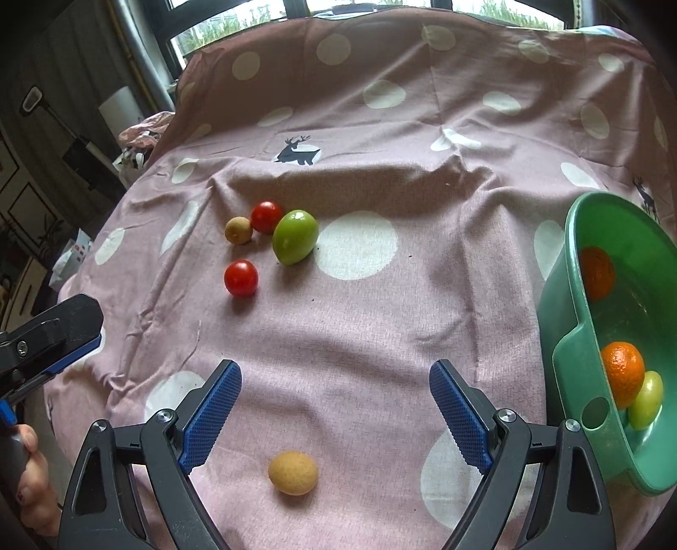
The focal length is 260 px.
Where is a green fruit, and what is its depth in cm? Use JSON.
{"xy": [297, 232], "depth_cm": 19.3}
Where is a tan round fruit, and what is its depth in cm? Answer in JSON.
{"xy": [238, 232], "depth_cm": 21.9}
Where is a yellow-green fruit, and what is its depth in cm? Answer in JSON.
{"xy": [292, 470], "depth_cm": 10.9}
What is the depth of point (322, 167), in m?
0.226
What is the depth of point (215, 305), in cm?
20.1
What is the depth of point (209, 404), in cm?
8.1
